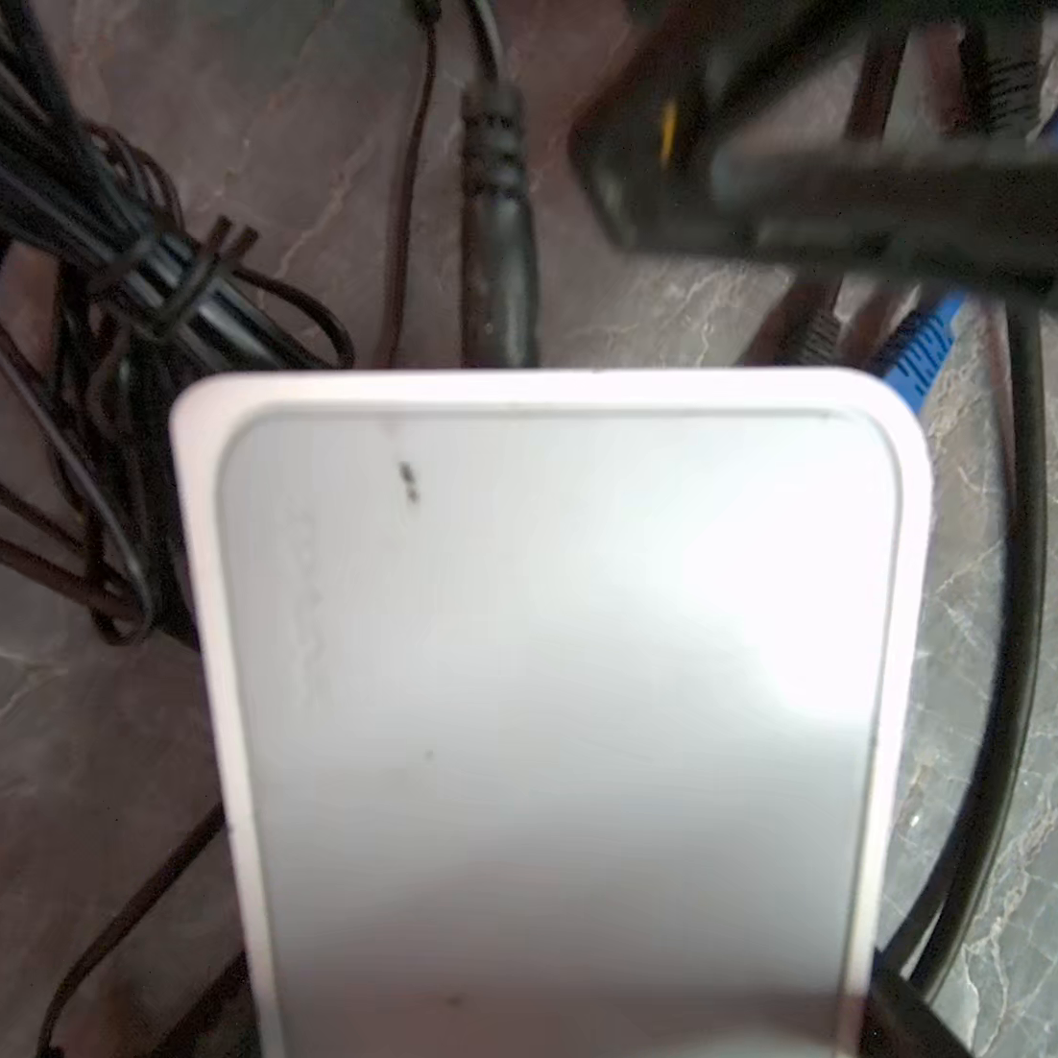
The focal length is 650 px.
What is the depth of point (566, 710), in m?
0.065
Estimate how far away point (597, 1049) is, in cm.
7.3
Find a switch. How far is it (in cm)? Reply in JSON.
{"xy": [536, 748], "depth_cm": 6.5}
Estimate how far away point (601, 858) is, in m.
0.068
